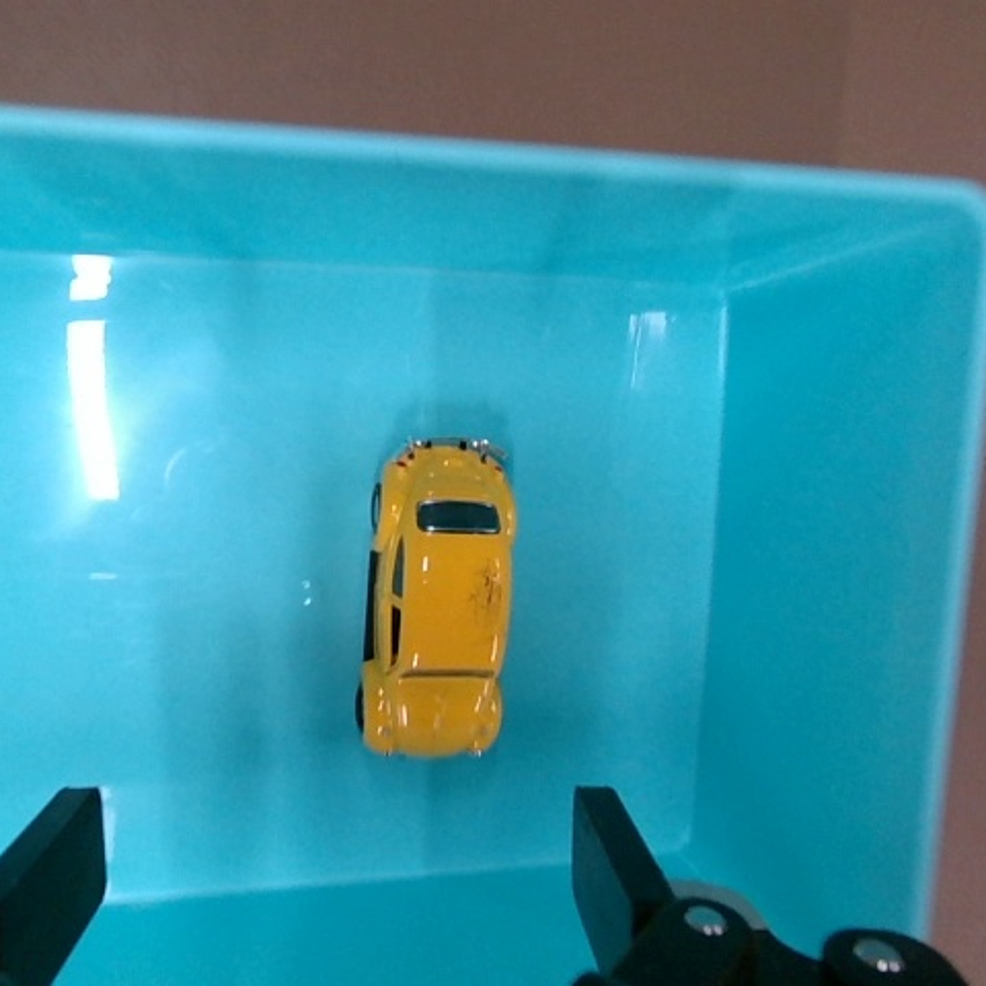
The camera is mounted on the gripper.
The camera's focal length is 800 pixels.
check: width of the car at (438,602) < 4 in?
yep
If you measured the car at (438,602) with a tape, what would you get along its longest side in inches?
Probably 3.9 in.
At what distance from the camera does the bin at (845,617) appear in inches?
Approximately 9.4 in.
